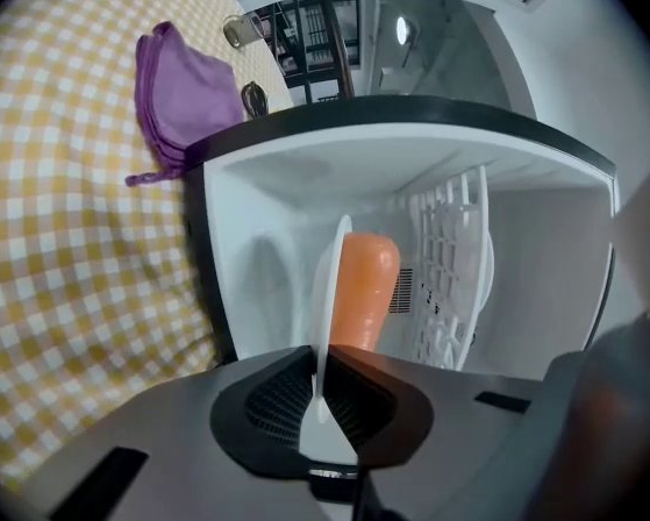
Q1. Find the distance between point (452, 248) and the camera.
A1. Its depth is about 6.2 in.

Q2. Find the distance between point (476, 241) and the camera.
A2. Its depth is about 4.8 in.

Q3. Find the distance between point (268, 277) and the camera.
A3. Its depth is about 6.6 in.

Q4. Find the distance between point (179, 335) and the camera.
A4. Its depth is about 4.1 in.

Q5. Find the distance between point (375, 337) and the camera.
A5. Its depth is about 4.6 in.

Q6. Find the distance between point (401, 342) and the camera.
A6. Its depth is about 11.2 in.

